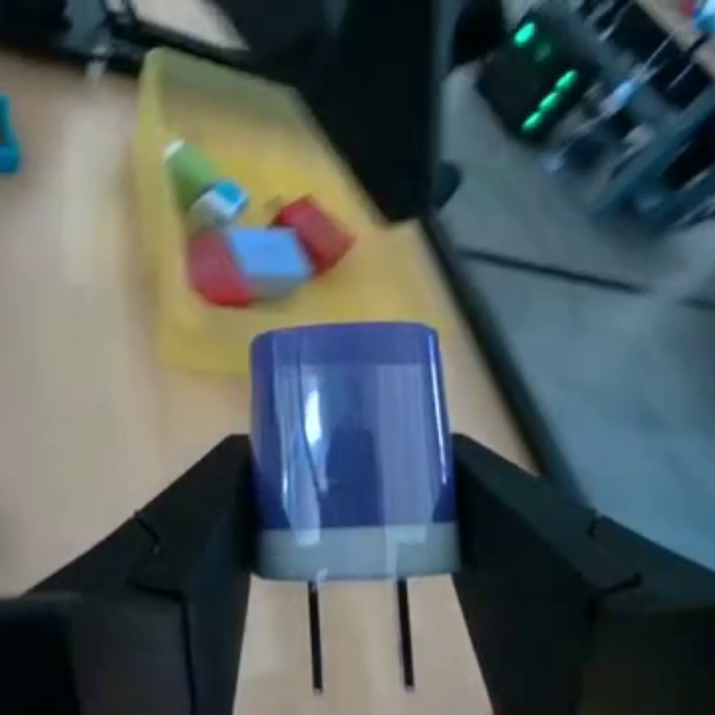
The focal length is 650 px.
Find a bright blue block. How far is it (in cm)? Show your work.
Pixel: (267, 249)
Endpoints: (256, 229), (286, 292)
Size in pixels = √((286 - 256)² + (292 - 229)²) = 70 px
True size ≈ 4.9 cm
Distance from the camera = focal length · true size / size in pixels = 650 · 4.9 / 70 = 45.5 cm
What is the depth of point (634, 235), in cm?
331.2
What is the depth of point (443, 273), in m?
0.598
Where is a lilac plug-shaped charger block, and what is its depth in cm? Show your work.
Pixel: (350, 426)
Endpoints: (347, 323), (359, 579)
Size in pixels = √((359 - 347)² + (579 - 323)²) = 256 px
True size ≈ 3.4 cm
Distance from the camera = focal length · true size / size in pixels = 650 · 3.4 / 256 = 8.6 cm
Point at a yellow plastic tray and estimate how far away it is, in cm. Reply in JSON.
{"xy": [205, 102], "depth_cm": 53.1}
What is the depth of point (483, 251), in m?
2.489
